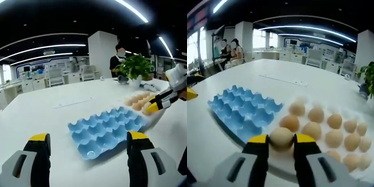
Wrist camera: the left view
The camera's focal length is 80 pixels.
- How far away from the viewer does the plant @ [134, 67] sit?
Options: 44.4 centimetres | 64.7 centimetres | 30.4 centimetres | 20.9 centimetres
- 64.7 centimetres
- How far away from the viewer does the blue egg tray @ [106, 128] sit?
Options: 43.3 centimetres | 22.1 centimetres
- 22.1 centimetres
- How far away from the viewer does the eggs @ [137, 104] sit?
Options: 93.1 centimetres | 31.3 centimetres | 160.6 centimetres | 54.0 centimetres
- 31.3 centimetres
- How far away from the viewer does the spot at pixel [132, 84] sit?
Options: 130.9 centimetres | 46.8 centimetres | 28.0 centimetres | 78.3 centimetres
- 78.3 centimetres
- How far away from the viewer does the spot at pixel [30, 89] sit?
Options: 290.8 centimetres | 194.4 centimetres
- 194.4 centimetres
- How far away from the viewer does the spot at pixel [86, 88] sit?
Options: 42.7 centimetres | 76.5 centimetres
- 76.5 centimetres
